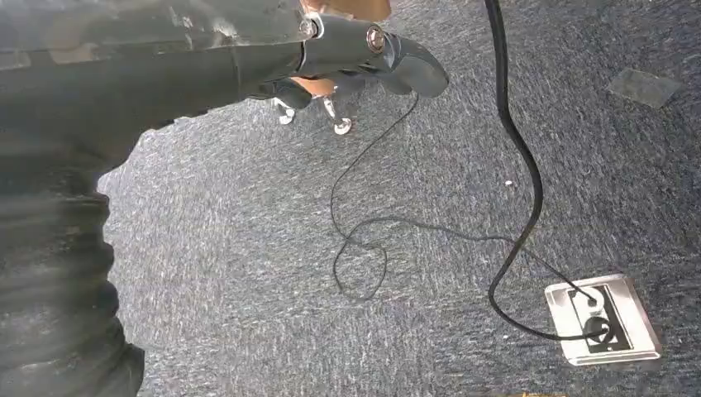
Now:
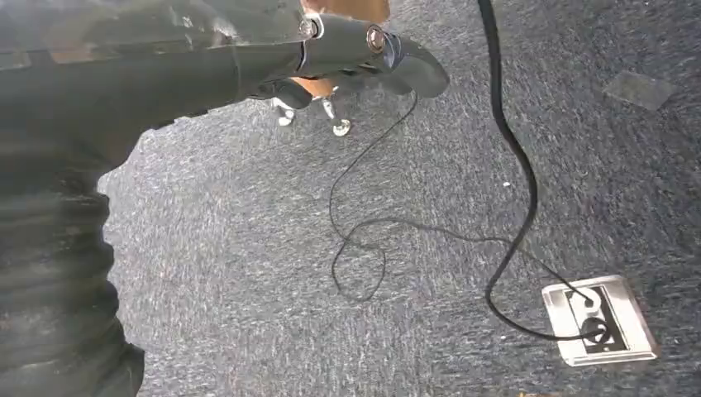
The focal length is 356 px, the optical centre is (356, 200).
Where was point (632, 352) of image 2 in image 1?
[636, 352]
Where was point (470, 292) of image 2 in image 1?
[472, 291]
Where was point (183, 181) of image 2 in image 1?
[184, 180]
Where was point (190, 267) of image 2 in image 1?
[191, 266]
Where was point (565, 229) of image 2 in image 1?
[567, 228]
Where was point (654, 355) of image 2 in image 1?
[657, 354]
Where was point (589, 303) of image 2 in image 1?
[592, 303]
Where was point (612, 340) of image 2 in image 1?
[615, 339]
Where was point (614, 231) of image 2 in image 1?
[617, 230]
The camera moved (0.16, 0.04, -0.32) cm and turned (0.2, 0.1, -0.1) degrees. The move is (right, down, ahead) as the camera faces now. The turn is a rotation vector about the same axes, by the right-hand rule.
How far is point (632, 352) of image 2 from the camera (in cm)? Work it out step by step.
Same point in image 1: (636, 352)
Lens distortion: small
With the camera's turn undone = (636, 352) rotated by (-0.2, -0.1, 0.1) degrees = (635, 354)
Shift in x = 635 - 632 = 3 px, too small to triangulate
Depth by eye ≈ 48.3 cm
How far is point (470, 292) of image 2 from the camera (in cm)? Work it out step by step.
Same point in image 1: (472, 291)
Lens distortion: small
With the camera's turn undone = (472, 291) rotated by (-0.2, -0.1, 0.1) degrees = (471, 292)
Shift in x = 471 - 470 = 1 px, too small to triangulate
Depth by eye ≈ 62.0 cm
